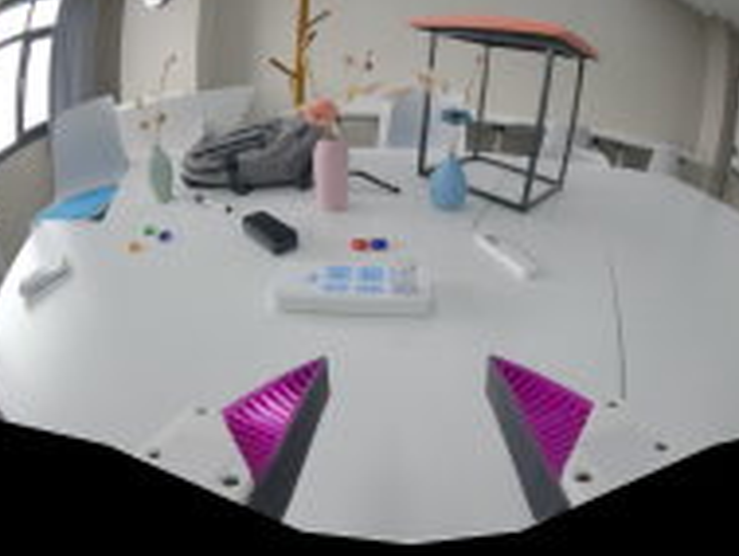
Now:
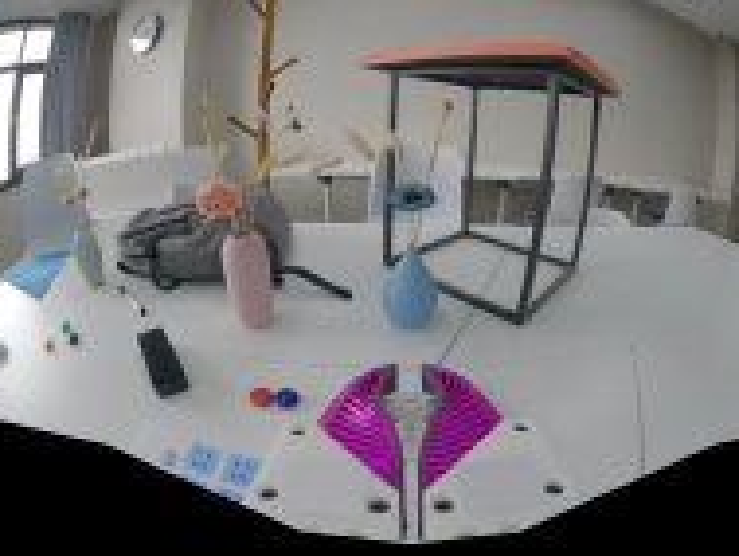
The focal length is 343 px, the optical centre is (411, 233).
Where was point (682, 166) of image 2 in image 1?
[668, 128]
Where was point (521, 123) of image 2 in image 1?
[521, 77]
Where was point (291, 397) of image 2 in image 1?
[382, 243]
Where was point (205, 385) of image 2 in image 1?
[312, 243]
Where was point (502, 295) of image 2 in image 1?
[510, 194]
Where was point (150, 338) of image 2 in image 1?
[256, 218]
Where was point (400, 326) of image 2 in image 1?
[441, 208]
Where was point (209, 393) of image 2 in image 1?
[318, 246]
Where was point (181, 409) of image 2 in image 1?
[301, 256]
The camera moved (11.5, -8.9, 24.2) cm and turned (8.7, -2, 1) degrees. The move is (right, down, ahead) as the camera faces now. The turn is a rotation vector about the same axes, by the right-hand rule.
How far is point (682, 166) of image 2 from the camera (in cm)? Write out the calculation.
Match in image 1: (668, 128)
Lens distortion: too large to triangulate
Estimated depth ≈ 282.4 cm
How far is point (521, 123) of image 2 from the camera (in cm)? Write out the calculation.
Match in image 1: (521, 77)
Lens distortion: too large to triangulate
Estimated depth ≈ 271.3 cm
